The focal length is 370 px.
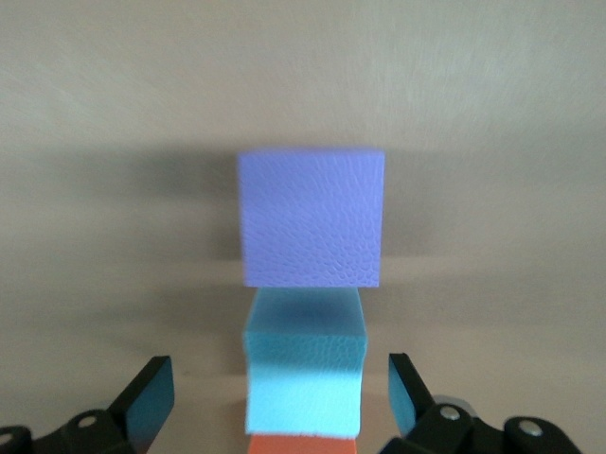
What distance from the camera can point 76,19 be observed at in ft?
0.612

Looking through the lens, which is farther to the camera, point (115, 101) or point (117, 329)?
point (117, 329)

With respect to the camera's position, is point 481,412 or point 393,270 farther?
point 481,412

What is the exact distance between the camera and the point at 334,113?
7.67 inches

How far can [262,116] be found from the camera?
197 mm

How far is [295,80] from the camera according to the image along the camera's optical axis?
0.627 ft

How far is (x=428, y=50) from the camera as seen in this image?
0.185 metres

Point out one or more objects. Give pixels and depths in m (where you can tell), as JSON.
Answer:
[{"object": "purple block", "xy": [311, 217], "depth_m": 0.147}, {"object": "orange block", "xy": [300, 445]}]

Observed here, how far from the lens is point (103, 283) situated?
22.8 centimetres

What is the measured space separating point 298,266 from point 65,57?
168mm

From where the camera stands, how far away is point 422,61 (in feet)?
0.611

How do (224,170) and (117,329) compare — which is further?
(117,329)

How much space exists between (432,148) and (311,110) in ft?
0.224

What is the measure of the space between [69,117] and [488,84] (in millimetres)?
226

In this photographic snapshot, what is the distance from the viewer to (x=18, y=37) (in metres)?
0.190

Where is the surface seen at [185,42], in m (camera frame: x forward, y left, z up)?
(0.188, 0.062, 0.096)

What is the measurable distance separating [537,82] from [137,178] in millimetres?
222

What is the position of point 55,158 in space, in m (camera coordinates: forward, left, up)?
(0.207, 0.143, 0.040)
